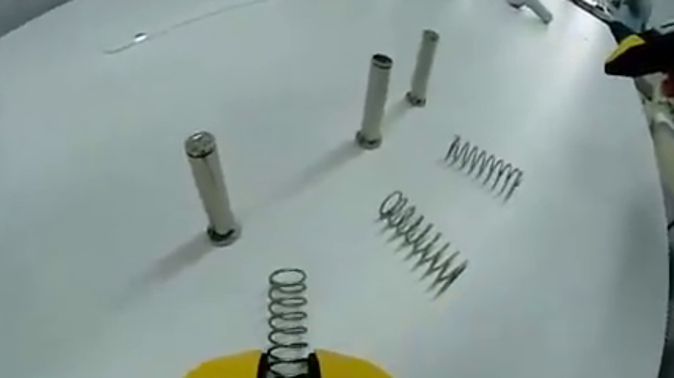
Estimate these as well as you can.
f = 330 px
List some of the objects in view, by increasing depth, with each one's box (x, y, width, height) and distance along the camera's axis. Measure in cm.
- metal cylindrical rod: [185, 132, 55, 114], 11.5 cm
- metal cylindrical rod: [407, 30, 33, 77], 19.4 cm
- metal cylindrical rod: [355, 53, 38, 96], 19.5 cm

